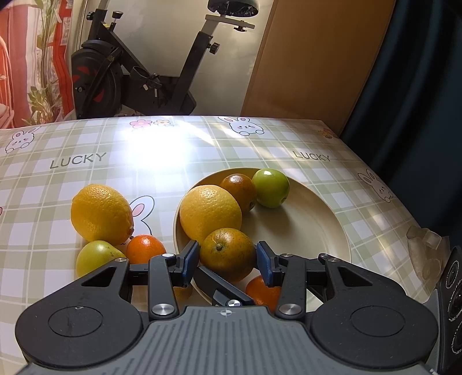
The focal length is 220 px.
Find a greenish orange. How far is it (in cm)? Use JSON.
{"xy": [227, 254], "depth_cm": 13.4}
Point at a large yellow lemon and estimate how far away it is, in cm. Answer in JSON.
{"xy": [210, 212], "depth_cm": 17.6}
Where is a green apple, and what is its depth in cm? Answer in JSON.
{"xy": [270, 187], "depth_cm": 22.9}
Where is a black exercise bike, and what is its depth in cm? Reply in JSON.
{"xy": [138, 75], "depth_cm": 65.0}
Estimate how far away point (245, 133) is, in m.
0.38
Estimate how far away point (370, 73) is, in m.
0.41
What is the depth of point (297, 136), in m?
0.42
